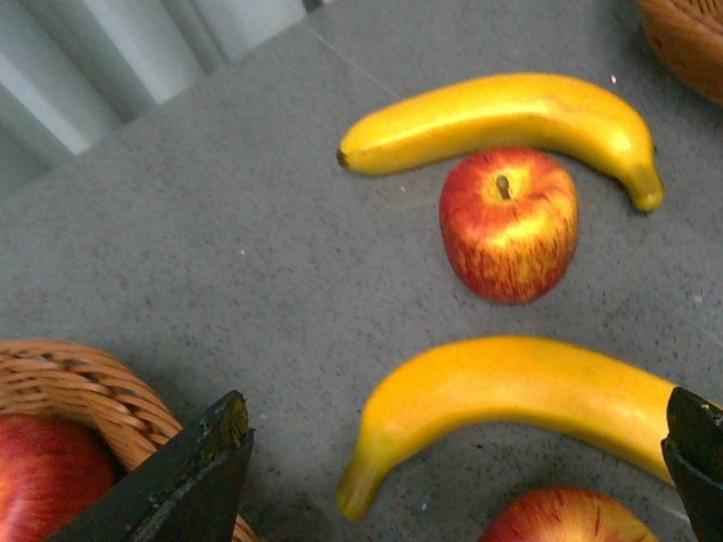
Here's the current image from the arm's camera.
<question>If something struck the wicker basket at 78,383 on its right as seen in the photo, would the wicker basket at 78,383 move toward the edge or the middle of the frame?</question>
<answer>The edge.</answer>
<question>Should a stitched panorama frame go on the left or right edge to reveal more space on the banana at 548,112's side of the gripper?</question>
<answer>Right.</answer>
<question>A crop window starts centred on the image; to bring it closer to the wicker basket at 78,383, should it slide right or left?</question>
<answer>Left.</answer>
